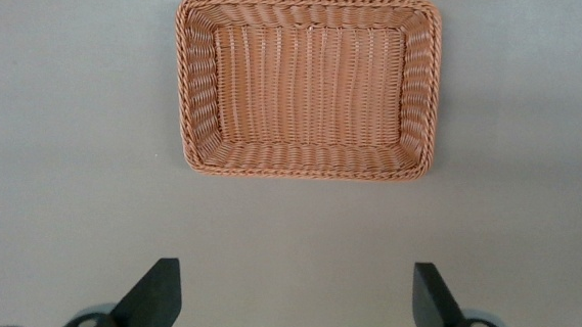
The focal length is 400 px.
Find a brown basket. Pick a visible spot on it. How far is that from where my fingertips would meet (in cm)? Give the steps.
Where the fingertips would meet: pixel (297, 283), depth ~ 16.4 cm
Brown basket: pixel (302, 84), depth ~ 58.1 cm
Ahead = object depth - fingertip depth = 58.1 - 16.4 = 41.7 cm
Right of the fingertips ~ -1.9 cm
Down from the fingertips ~ -13.5 cm
Straight-line distance = sqrt(ahead**2 + right**2 + down**2) = sqrt(41.7**2 + (-1.9)**2 + (-13.5)**2) = 43.9 cm
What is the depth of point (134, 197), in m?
0.624
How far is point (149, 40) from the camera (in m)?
0.576
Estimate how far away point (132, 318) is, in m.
0.115
